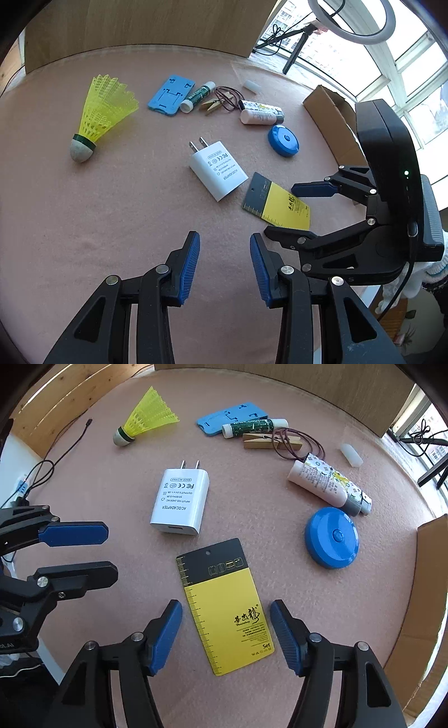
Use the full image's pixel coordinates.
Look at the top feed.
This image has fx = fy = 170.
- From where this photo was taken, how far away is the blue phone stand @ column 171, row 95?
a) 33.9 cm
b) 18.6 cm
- b)
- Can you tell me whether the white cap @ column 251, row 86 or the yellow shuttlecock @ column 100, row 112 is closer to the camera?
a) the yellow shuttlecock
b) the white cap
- a)
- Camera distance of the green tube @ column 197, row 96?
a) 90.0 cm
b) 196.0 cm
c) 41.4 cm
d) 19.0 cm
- d)
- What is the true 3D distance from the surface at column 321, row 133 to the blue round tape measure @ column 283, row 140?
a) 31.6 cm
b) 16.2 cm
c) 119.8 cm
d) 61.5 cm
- b)
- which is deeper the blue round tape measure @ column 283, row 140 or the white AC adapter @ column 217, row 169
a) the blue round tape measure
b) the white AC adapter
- a)
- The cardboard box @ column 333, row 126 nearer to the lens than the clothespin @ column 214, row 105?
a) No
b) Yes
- a)
